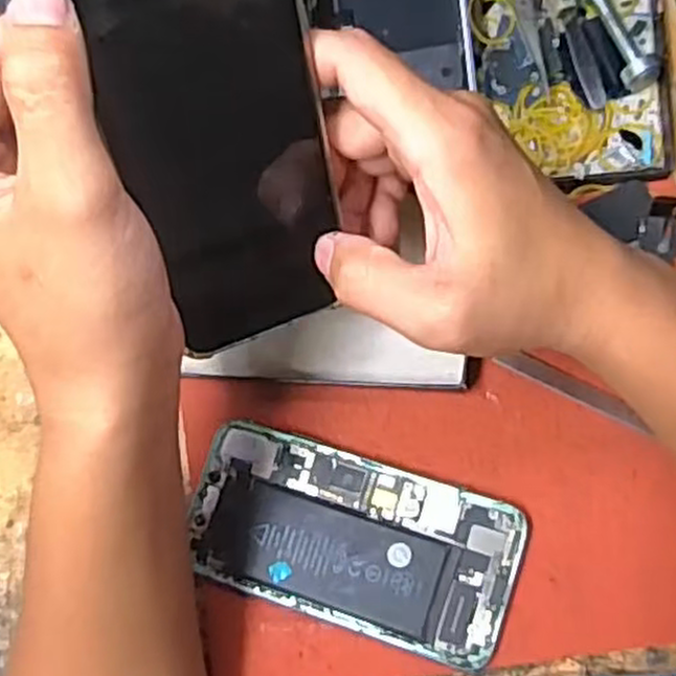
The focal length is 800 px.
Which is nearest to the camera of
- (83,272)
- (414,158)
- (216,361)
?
(83,272)

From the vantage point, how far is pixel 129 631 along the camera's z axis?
0.293 m

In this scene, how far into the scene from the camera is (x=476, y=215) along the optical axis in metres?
0.267

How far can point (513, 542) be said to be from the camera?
1.135ft

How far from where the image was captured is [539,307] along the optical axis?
275 mm

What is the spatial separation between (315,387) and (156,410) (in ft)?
0.381

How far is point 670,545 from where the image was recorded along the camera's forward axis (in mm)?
339

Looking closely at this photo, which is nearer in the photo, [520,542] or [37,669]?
[37,669]

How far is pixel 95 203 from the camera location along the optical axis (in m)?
0.227

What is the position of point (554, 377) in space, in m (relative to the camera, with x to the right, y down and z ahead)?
(0.099, 0.020, 0.365)

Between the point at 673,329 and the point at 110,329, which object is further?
the point at 673,329

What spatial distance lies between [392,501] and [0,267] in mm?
197

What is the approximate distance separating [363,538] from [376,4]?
9.82 inches

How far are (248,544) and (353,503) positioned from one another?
5.2cm

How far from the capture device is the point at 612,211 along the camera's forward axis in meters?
0.367

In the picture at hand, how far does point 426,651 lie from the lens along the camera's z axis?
1.121ft

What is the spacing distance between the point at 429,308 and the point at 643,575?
0.557 feet

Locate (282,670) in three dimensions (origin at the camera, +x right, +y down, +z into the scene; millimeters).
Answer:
(-25, 152, 353)

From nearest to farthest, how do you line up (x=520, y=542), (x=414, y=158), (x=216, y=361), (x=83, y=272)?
1. (x=83, y=272)
2. (x=414, y=158)
3. (x=520, y=542)
4. (x=216, y=361)

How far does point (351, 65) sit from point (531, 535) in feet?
0.689

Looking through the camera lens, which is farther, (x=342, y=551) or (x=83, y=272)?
(x=342, y=551)

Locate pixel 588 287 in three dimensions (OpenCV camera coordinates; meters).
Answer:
(0.088, -0.017, 0.281)

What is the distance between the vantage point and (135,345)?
0.252 metres
